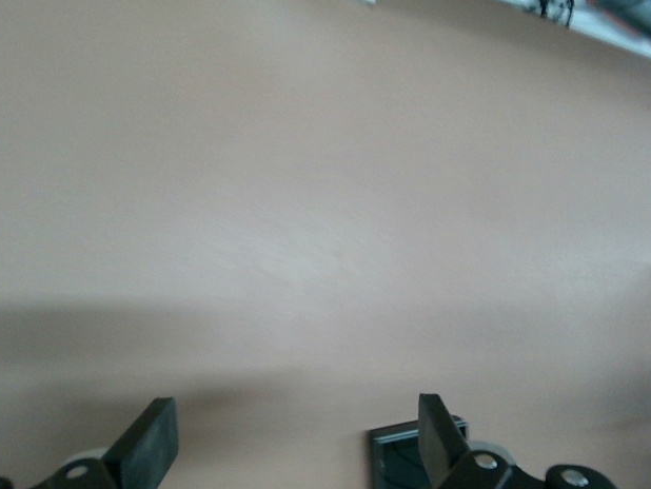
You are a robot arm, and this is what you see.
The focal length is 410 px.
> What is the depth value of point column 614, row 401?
roughly 35.5 centimetres
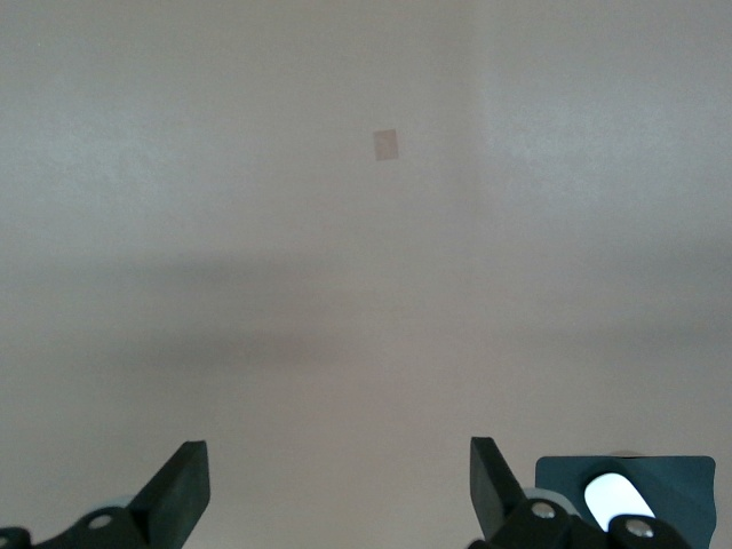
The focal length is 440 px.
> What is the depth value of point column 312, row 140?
roughly 45.7 centimetres
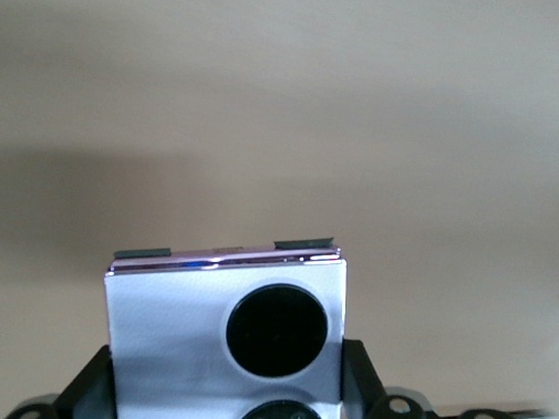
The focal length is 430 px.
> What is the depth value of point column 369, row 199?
roughly 33.7 centimetres
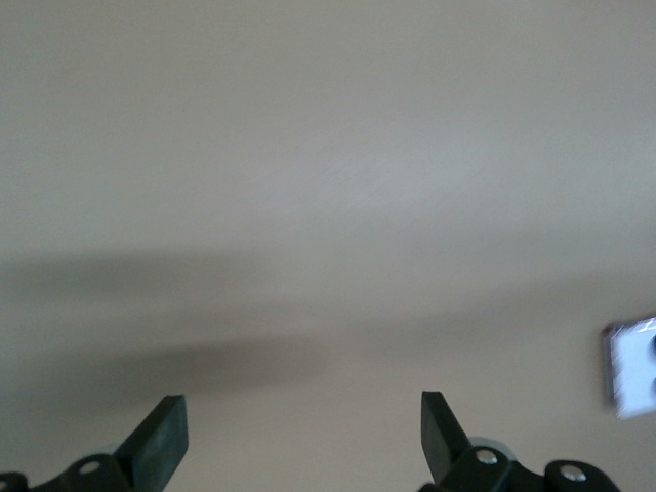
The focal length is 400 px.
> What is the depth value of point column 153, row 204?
roughly 28.6 centimetres
